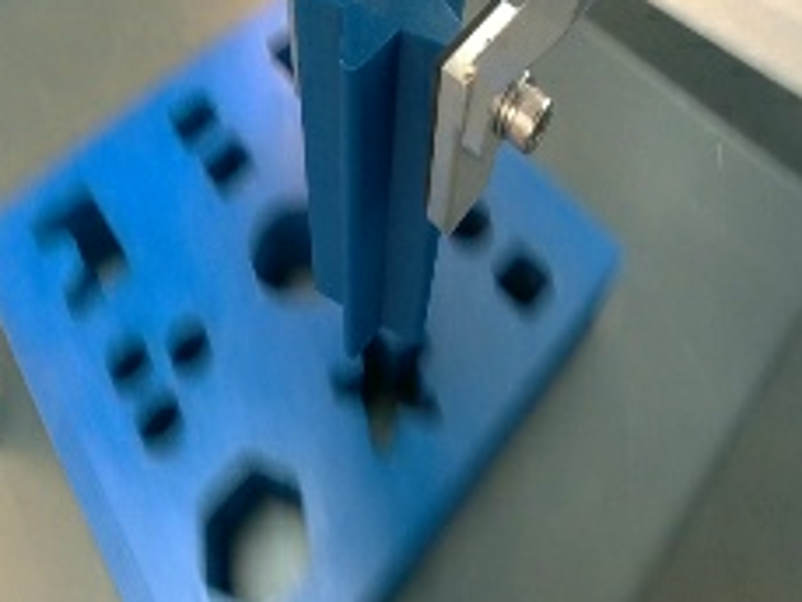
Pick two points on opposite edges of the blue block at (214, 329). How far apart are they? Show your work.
Real size ≈ 24.1 cm
Endpoints: (22, 189), (455, 505)
Apparent size = √((455 − 22)² + (505 − 189)²) = 536 px
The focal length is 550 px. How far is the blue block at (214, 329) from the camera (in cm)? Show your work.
Depth = focal length × real size / apparent size = 550 × 24.1 / 536 = 24.7 cm
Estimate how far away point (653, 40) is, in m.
0.36
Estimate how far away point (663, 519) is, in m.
0.25
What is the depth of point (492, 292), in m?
0.24
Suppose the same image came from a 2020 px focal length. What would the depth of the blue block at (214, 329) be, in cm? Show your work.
Depth = focal length × real size / apparent size = 2020 × 24.1 / 536 = 90.8 cm
